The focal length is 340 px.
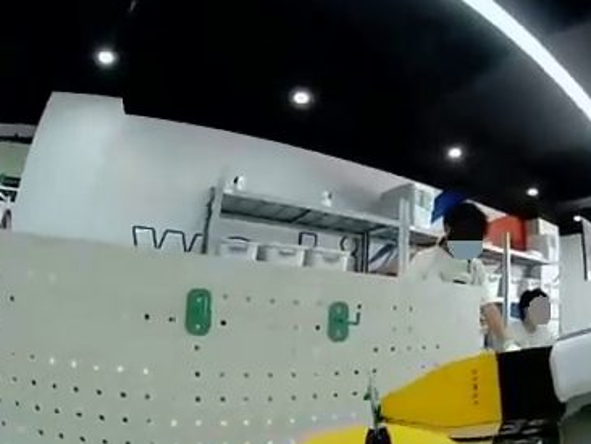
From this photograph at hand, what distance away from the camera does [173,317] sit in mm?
307

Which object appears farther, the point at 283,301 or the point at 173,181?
the point at 173,181

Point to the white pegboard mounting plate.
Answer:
(89, 404)

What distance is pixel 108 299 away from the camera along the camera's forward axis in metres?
0.287

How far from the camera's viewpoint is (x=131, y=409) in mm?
269

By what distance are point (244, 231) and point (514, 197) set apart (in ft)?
12.434

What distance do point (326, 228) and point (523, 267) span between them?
9.671ft

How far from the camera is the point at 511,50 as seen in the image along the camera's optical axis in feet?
6.568

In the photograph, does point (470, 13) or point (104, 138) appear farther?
point (104, 138)

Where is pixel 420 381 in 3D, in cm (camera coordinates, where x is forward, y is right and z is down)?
(10.6, 4.3, 5.7)

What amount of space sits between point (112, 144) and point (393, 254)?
2785mm

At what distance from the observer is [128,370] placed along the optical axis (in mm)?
278

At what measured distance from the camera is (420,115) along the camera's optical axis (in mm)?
2965

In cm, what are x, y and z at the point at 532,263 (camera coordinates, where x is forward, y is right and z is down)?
(374.0, 313.0, 49.6)

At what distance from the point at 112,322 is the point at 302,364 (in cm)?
20.3

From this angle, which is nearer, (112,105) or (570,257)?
(112,105)

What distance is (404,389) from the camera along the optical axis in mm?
109

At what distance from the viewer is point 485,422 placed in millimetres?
81
